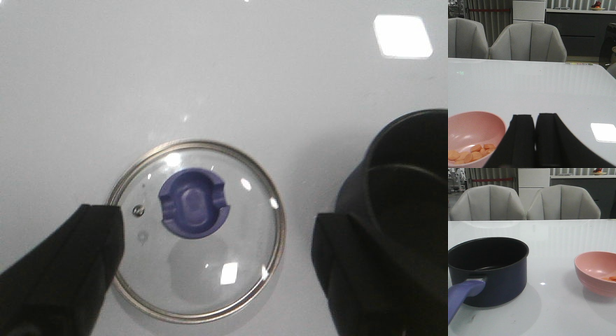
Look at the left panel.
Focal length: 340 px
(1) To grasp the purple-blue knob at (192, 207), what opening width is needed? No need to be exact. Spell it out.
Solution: Two inches
